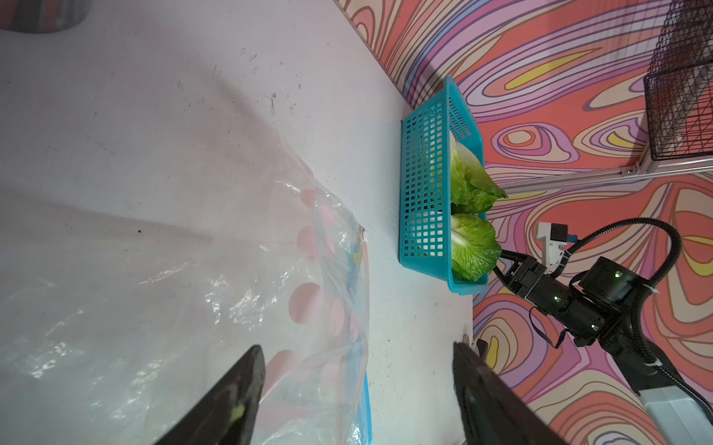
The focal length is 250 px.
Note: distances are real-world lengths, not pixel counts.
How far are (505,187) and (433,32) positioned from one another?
0.646 m

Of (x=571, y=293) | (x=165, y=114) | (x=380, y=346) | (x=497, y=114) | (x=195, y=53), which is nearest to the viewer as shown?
(x=165, y=114)

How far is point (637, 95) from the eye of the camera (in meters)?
0.508

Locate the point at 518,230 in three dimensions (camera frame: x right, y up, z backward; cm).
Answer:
(54.1, -3.6, -84.1)

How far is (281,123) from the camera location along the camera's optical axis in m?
0.278

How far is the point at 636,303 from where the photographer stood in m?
0.377

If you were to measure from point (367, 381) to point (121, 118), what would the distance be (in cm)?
38.8

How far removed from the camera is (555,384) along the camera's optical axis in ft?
2.251

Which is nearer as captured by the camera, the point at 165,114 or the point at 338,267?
the point at 165,114

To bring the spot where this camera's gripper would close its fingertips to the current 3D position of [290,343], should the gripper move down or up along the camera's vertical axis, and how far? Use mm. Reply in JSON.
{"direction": "down", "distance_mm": 74}

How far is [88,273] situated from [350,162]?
288 millimetres

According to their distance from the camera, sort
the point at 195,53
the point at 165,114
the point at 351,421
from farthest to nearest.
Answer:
the point at 351,421
the point at 195,53
the point at 165,114

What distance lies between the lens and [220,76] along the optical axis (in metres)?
0.228

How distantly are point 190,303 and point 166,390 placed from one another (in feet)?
0.187

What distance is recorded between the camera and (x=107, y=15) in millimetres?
170

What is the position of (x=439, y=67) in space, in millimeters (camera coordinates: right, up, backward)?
(165, 285, -500)

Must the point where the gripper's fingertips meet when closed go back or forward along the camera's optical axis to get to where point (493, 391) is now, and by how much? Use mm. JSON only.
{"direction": "back", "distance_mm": 24}

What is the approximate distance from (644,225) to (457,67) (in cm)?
66.3

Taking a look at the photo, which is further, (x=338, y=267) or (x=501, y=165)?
(x=501, y=165)

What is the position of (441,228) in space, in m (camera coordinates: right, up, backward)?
(0.132, -0.015, -0.394)

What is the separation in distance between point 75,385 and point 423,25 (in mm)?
566

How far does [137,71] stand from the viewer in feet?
0.592

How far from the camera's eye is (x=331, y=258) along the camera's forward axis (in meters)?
0.322

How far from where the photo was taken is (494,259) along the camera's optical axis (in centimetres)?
47.5

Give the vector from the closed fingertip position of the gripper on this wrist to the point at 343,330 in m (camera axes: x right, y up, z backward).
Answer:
(-0.019, -0.089, -0.234)

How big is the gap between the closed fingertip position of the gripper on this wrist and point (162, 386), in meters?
0.174

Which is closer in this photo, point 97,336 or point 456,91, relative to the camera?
point 97,336
